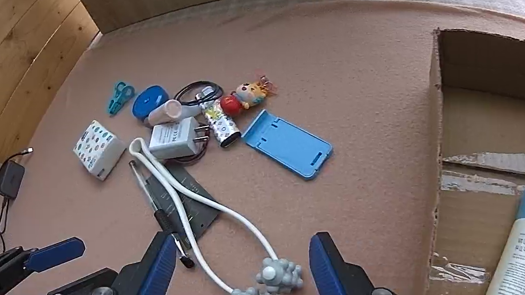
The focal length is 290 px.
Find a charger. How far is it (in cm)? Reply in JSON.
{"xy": [172, 140], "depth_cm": 28.3}
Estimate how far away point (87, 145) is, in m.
0.339
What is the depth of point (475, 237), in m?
0.155
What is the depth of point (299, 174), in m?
0.236
